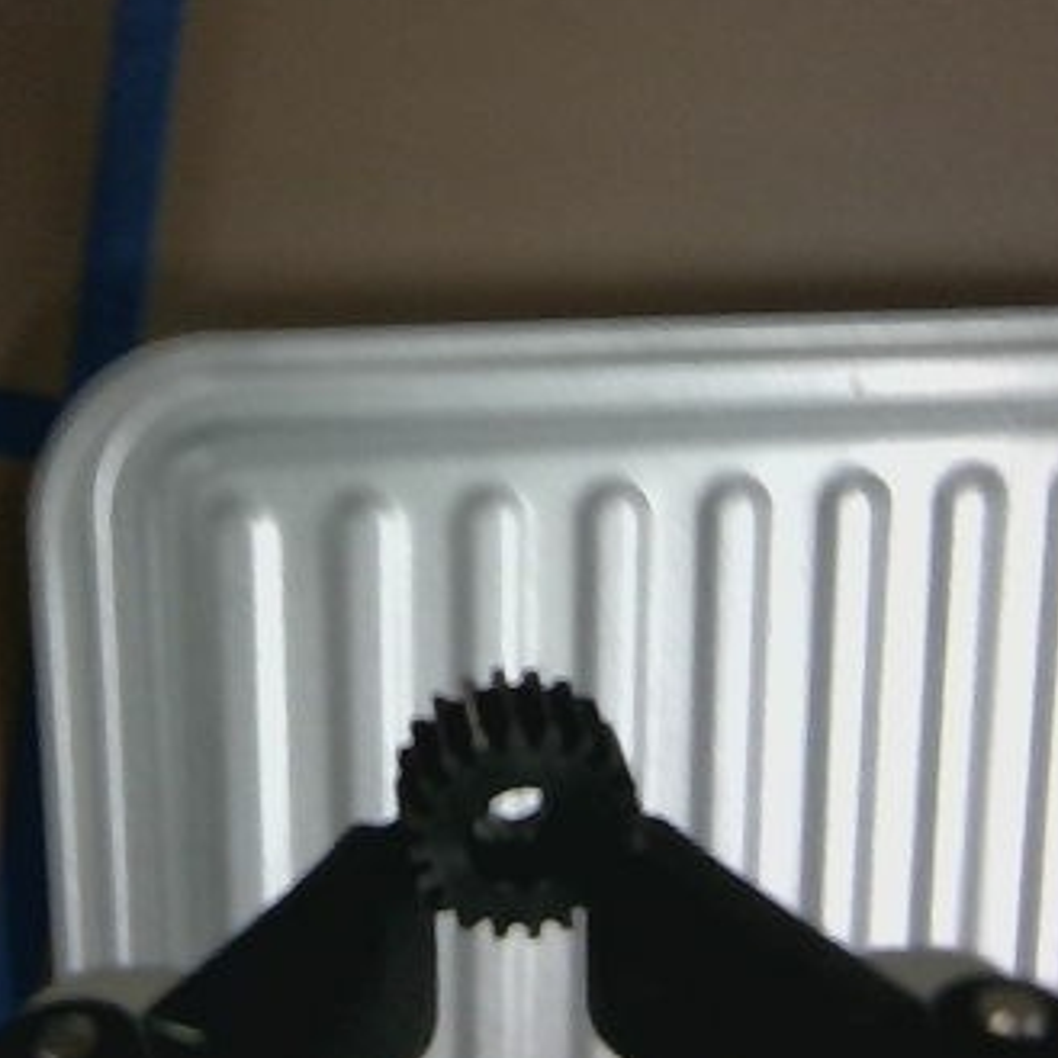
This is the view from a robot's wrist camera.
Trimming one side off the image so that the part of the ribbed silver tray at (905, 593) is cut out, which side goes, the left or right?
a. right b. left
a. right
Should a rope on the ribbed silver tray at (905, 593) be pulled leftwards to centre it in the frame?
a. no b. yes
b. yes
